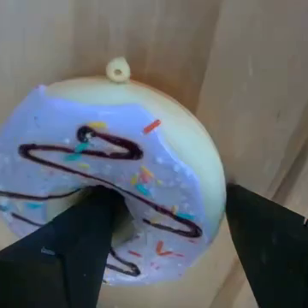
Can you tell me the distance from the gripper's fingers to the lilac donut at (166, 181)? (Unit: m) 0.03 m
